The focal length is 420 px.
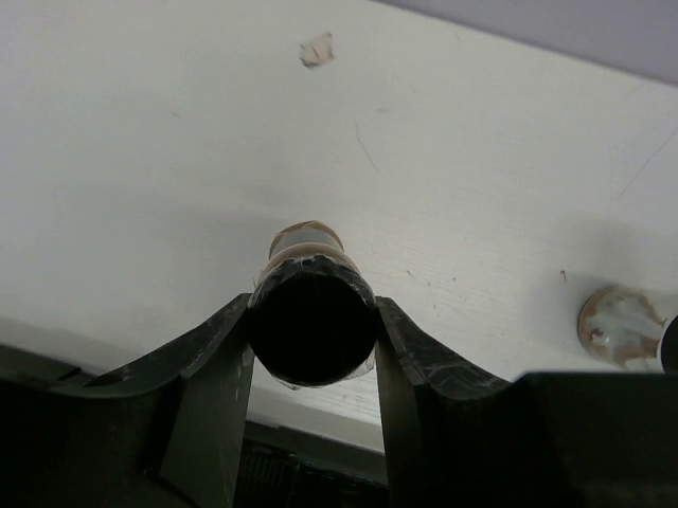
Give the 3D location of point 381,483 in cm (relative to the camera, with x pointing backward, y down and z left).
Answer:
(-29.1, 15.9, -3.6)

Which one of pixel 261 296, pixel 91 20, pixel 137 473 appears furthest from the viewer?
pixel 91 20

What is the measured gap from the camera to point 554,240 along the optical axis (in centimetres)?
33.7

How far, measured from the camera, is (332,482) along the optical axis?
0.960ft

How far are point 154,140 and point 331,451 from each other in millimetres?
283

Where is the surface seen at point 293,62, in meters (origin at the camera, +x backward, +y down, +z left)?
(-0.333, -0.157, 0.030)

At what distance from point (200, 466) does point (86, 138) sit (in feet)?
1.096

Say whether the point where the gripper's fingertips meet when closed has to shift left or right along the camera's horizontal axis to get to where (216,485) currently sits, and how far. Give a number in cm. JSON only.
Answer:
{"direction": "left", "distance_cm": 2.1}

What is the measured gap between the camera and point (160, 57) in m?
0.333

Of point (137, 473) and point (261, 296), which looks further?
point (261, 296)

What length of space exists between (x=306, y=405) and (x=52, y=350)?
0.705 feet

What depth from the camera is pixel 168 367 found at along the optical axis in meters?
0.082

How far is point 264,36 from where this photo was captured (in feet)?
1.089

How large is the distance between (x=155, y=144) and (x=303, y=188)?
0.412 ft

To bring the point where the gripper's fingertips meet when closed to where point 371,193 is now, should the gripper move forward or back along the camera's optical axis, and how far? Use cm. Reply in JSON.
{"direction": "forward", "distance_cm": 18.6}

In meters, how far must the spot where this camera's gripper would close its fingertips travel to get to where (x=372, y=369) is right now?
0.209

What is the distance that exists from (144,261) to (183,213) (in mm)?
51

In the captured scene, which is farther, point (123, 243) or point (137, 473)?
point (123, 243)

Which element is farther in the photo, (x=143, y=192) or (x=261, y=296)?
(x=143, y=192)

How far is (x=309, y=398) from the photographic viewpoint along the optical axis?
340mm

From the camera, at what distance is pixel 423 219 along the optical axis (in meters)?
0.336

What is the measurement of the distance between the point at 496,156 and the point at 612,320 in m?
0.155

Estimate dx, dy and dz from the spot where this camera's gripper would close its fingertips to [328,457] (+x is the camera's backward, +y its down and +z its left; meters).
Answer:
(-0.156, 0.131, -0.004)

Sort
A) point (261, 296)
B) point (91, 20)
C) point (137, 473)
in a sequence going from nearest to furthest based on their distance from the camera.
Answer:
point (137, 473) → point (261, 296) → point (91, 20)

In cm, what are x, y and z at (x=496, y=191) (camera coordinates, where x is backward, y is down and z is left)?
(-33.6, -5.4, -13.4)

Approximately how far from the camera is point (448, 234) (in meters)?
0.337

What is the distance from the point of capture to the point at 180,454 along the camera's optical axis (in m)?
0.074
